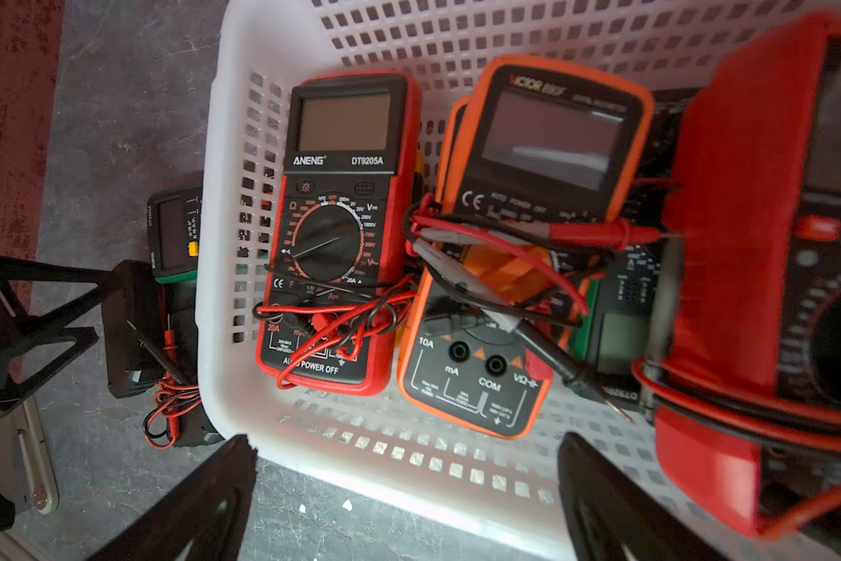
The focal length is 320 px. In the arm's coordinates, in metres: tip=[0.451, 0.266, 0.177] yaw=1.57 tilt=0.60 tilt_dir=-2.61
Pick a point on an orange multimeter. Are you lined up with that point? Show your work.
Orange multimeter: at (540, 169)
Where the gripper would land if it went straight down: (447, 388)
Error right in the picture ~ 0.045 m
Error up in the picture ~ 0.099 m
Picture right, in the arm's axes = (cos(yaw), sin(yaw)) = (cos(1.57), sin(1.57)) = (0.001, 1.000)
Picture up, in the arm's axes = (-sin(yaw), cos(yaw)) = (-1.000, 0.001)
Move = error right * picture right + error up * picture up = 0.045 * (0.001, 1.000) + 0.099 * (-1.000, 0.001) = (-0.099, 0.045) m
Target = tip + move = (0.451, 0.266) + (-0.099, 0.045) = (0.352, 0.311) m
Length of the move = sqrt((-0.099)**2 + 0.045**2) = 0.109 m
Lined up (within 0.02 m)? 0.109 >= 0.02, so no
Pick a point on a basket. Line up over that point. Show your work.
Basket: at (229, 242)
Where the gripper would land if it went straight down: (447, 388)
Error right in the picture ~ -0.132 m
Error up in the picture ~ 0.072 m
Picture right, in the arm's axes = (cos(yaw), sin(yaw)) = (cos(1.57), sin(1.57)) = (0.001, 1.000)
Picture up, in the arm's axes = (-sin(yaw), cos(yaw)) = (-1.000, 0.001)
Move = error right * picture right + error up * picture up = -0.132 * (0.001, 1.000) + 0.072 * (-1.000, 0.001) = (-0.072, -0.132) m
Target = tip + move = (0.451, 0.266) + (-0.072, -0.132) = (0.379, 0.134) m
Length of the move = sqrt((-0.072)**2 + (-0.132)**2) = 0.150 m
Lined up already (within 0.02 m)? 0.150 >= 0.02, so no
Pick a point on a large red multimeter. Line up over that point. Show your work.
Large red multimeter: at (734, 242)
Where the gripper would land if it went straight down: (447, 388)
Error right in the picture ~ 0.111 m
Error up in the picture ~ 0.064 m
Picture right, in the arm's axes = (cos(yaw), sin(yaw)) = (cos(1.57), sin(1.57)) = (0.001, 1.000)
Picture up, in the arm's axes = (-sin(yaw), cos(yaw)) = (-1.000, 0.001)
Move = error right * picture right + error up * picture up = 0.111 * (0.001, 1.000) + 0.064 * (-1.000, 0.001) = (-0.064, 0.111) m
Target = tip + move = (0.451, 0.266) + (-0.064, 0.111) = (0.387, 0.377) m
Length of the move = sqrt((-0.064)**2 + 0.111**2) = 0.128 m
Lined up already (within 0.02 m)? 0.128 >= 0.02, so no
